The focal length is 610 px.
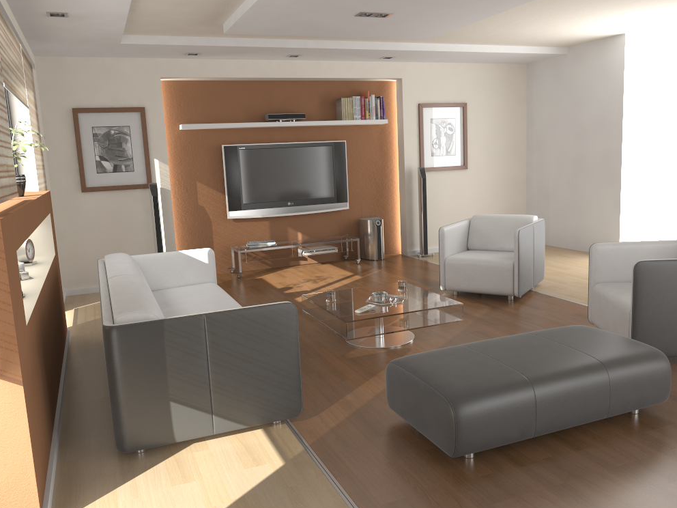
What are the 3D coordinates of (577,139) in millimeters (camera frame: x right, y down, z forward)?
(3055, -1460, 7720)

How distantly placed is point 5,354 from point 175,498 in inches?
35.2

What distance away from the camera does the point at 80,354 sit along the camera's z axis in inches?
177

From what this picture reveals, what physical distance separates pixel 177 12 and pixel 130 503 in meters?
3.96

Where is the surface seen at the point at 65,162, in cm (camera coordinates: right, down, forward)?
(-289, -97, 643)

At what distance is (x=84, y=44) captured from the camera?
18.8 ft

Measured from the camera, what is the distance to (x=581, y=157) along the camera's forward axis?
7685 mm

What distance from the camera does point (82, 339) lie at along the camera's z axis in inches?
193

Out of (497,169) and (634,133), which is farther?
(497,169)

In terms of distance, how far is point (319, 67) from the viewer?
7338 mm

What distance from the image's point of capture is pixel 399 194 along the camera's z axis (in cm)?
816

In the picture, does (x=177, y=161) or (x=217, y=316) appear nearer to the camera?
(x=217, y=316)

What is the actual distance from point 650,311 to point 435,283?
2831 mm

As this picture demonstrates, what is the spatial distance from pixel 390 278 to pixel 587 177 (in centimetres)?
301

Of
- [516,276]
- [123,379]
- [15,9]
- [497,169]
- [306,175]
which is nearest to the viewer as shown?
[123,379]

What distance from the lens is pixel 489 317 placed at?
4954 millimetres

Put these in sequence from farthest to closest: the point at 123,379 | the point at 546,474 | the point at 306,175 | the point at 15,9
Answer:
the point at 306,175, the point at 15,9, the point at 123,379, the point at 546,474

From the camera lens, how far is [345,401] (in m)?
3.40

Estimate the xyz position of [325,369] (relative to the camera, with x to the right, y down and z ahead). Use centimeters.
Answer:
(-9, 75, 393)

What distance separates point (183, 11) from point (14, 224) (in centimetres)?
310

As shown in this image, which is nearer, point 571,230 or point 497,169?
point 571,230

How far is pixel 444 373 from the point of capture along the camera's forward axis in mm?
2818

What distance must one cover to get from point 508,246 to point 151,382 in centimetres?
404
